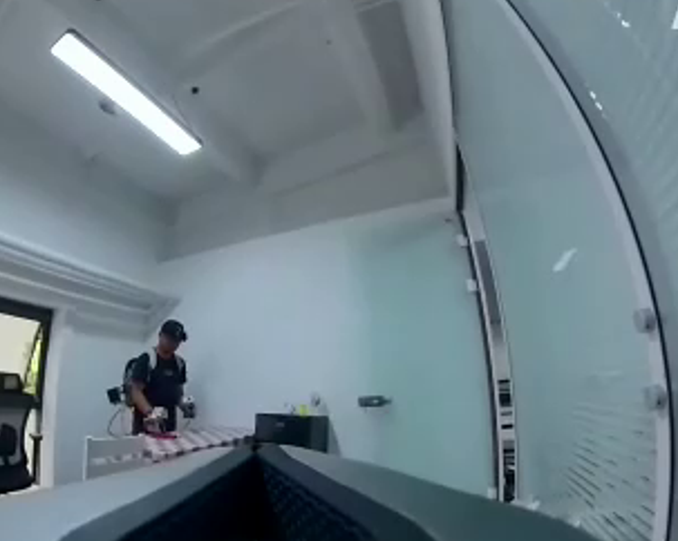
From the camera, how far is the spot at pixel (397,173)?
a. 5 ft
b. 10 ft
b.
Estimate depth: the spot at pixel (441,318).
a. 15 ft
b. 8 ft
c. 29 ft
b.
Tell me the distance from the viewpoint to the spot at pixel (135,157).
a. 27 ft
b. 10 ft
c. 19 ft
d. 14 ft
b.
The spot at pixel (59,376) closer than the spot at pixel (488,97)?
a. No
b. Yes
a.
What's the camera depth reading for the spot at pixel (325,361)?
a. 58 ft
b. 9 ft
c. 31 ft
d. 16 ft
b.
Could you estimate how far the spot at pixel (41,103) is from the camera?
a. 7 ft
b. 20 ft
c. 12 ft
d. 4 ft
a.
